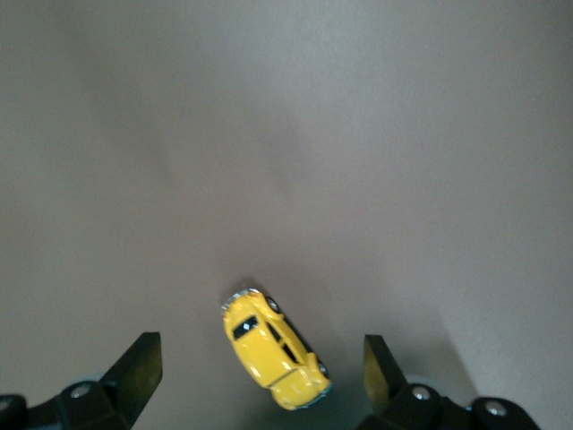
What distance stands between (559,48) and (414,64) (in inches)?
3.99

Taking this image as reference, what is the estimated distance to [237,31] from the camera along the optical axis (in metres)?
0.282

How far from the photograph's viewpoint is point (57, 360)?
0.338m

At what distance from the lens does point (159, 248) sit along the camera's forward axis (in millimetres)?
311

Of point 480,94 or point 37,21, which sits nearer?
point 480,94

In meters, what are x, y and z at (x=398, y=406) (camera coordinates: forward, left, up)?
(0.099, -0.032, -0.055)

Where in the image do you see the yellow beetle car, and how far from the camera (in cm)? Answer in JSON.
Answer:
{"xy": [272, 348], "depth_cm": 27.2}

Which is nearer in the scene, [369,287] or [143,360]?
[143,360]

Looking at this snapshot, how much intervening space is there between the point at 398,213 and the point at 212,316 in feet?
0.604

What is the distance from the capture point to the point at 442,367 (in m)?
0.284

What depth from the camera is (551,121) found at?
255 mm

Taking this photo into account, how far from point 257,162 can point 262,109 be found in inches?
1.71

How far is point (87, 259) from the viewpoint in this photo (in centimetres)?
32.2

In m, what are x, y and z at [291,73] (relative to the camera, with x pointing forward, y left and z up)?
(0.279, -0.002, 0.115)

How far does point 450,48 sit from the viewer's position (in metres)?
0.261

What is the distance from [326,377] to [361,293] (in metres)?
0.076

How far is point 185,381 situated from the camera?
0.320m

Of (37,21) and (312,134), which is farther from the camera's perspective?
(37,21)
